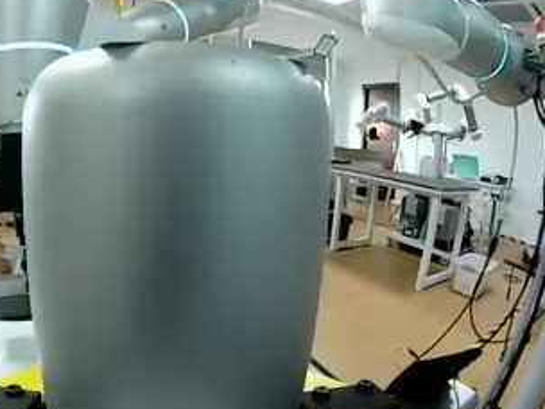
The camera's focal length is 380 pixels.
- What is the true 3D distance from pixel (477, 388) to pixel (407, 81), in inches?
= 204.6
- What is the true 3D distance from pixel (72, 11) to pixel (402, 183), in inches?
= 107.9
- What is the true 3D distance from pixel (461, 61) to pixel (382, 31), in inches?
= 7.1
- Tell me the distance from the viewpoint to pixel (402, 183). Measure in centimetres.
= 277.5
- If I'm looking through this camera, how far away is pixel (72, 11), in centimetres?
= 30.3
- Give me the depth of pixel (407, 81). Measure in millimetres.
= 5691
